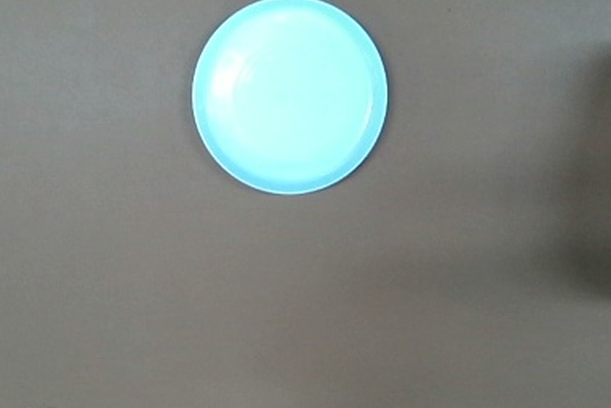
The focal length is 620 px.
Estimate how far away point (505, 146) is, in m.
0.600
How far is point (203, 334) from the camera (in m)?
0.648
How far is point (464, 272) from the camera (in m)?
0.622
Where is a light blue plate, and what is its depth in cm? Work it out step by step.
Pixel: (289, 89)
Endpoints: (192, 95), (386, 95)
Apparent span = 386 - 192 = 194 px
Real span ~ 18.5 cm
Depth = focal length * real span / apparent span = 620 * 18.5 / 194 = 59.1 cm
